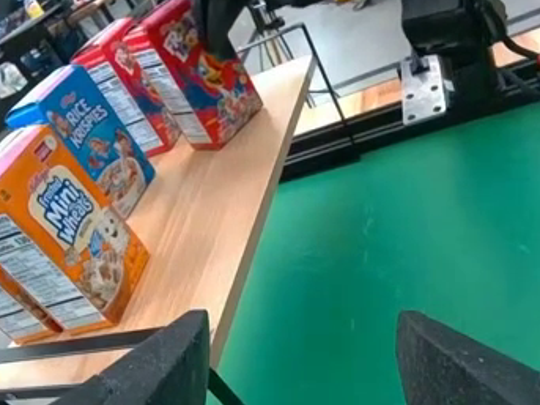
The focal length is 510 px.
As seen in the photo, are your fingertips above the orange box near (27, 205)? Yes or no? No.
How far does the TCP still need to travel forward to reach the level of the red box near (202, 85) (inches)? Around 14.8 inches to go.
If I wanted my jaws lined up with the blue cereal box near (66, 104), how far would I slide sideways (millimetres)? About 169 millimetres left, I think.
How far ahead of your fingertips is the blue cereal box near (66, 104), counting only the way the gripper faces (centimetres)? 33.6 centimetres forward.
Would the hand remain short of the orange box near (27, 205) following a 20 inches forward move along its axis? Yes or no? no
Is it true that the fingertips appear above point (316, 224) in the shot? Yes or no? No.
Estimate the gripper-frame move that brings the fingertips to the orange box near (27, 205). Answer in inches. You'd move 5.7 inches left, 1.0 inches down and 7.3 inches forward.
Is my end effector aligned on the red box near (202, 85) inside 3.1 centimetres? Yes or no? no
